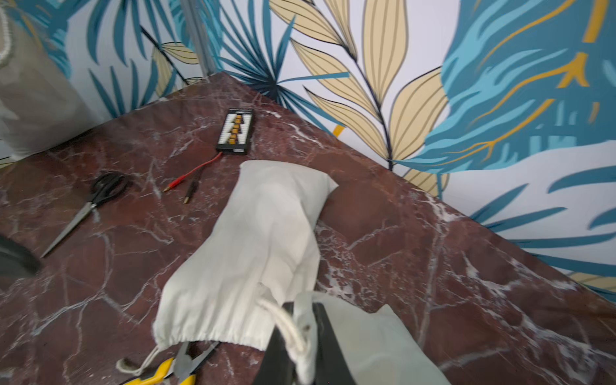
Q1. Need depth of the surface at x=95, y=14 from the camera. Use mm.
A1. The depth is 484 mm.

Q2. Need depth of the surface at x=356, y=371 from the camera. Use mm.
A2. The depth is 197 mm.

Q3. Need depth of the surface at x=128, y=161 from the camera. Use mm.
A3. The depth is 468 mm.

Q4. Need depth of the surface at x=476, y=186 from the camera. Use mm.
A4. The depth is 402 mm.

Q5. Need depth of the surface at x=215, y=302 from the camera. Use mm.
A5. The depth is 261 mm.

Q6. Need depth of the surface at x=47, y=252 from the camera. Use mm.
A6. The depth is 346 mm.

